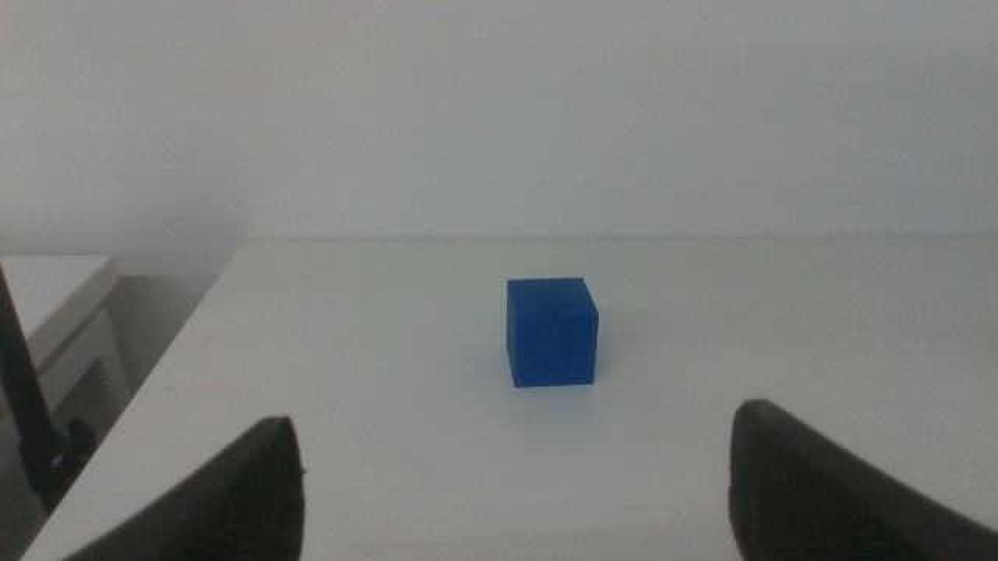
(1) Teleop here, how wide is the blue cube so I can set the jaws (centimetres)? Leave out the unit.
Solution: 5
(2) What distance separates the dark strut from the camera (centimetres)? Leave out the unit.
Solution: 46
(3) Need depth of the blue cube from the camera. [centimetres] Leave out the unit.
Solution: 42
